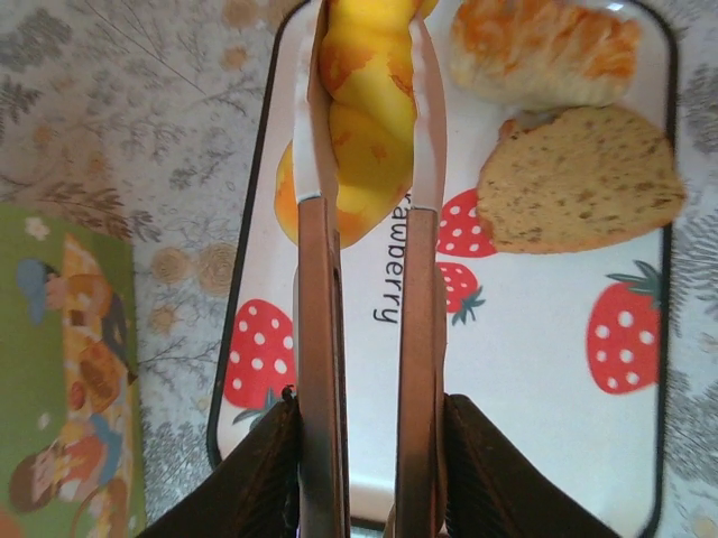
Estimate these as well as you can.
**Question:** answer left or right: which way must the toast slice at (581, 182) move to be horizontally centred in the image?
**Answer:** left

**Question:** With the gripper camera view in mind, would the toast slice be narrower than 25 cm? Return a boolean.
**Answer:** true

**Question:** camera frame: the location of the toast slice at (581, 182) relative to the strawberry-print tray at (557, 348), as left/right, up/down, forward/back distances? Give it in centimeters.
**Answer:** right 0.8 cm / up 9.9 cm / back 1.5 cm

